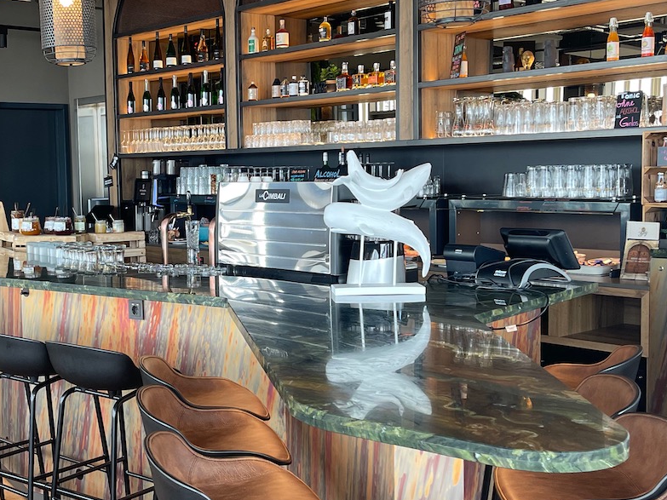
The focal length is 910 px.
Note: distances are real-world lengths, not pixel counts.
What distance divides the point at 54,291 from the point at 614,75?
3.46 meters

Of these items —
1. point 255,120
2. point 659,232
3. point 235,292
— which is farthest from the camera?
point 255,120

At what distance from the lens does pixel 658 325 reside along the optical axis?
14.8ft

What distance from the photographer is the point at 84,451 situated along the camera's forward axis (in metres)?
3.87

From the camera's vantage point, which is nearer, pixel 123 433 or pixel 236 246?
pixel 123 433

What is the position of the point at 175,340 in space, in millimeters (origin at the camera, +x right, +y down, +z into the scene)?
(-620, 355, 3530)

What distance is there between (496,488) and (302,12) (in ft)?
18.5

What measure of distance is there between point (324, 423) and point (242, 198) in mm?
2519

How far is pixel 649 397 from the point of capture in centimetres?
456

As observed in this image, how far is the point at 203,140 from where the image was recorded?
7.68 meters

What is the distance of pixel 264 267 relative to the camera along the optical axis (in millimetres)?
4079

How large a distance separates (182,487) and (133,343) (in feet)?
6.65

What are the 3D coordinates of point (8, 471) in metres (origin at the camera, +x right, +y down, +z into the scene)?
(-1.54, 1.05, 4.18)

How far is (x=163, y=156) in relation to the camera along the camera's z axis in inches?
329

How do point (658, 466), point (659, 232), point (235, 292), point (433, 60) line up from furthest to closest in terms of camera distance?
point (433, 60) > point (659, 232) > point (235, 292) > point (658, 466)

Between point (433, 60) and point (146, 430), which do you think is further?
point (433, 60)

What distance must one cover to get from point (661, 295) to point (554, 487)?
2.60 metres

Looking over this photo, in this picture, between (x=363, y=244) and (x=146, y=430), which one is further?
(x=363, y=244)

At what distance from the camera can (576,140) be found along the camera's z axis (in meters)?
5.64

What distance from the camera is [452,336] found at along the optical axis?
2.50 metres

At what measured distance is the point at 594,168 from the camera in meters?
5.33

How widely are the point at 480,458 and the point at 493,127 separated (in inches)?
173

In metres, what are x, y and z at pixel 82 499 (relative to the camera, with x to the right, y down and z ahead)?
(-0.96, 0.95, 3.38)
